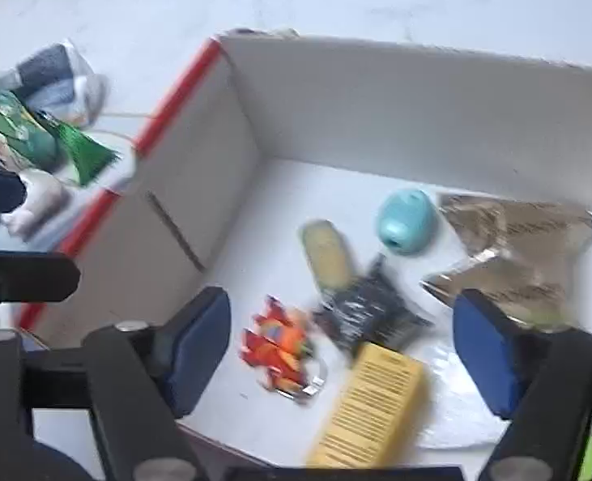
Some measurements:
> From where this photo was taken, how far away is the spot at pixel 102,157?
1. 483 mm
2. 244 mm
1
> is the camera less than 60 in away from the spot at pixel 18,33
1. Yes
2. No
1
